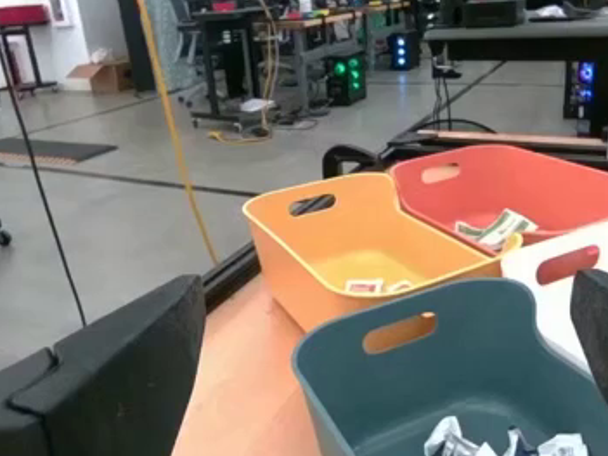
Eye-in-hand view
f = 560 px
**need to line up on the teal bin at (x=472, y=368), how much each way**
Move 7.4 cm to the right and 15.9 cm down.

**How far away along the pointing direction is the teal bin at (x=472, y=368) from the gripper fingertips?**
Still 18.6 cm.

**Quick one: fingertip distance to the orange bin at (x=355, y=240)?**
42.2 cm in a straight line.

